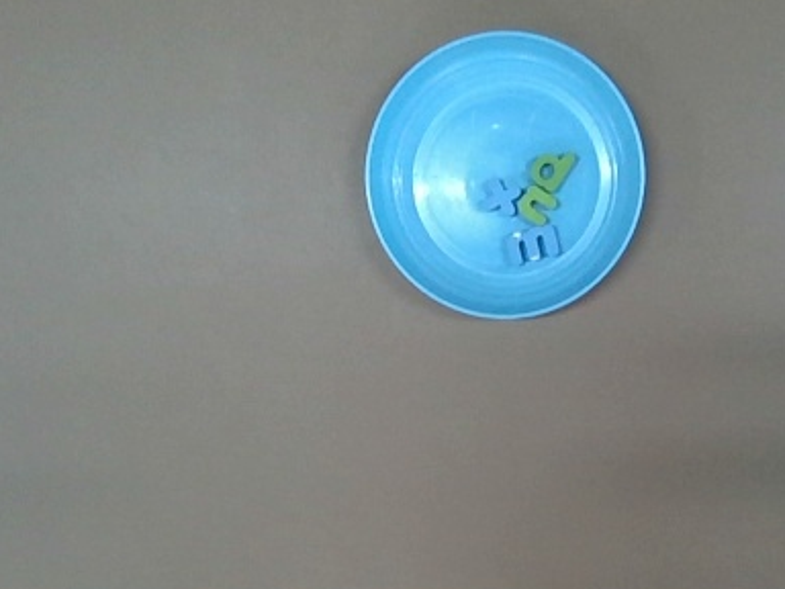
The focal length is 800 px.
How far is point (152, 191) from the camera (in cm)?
59.3
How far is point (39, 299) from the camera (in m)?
0.609
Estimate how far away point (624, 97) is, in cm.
57.4
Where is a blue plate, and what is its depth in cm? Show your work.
Location: (505, 154)
Endpoints: (505, 33), (505, 318)
Size in the image = 318 - 33 = 285 px
Physical size ~ 19.8 cm
Depth = focal length * physical size / size in the image = 800 * 19.8 / 285 = 55.6 cm
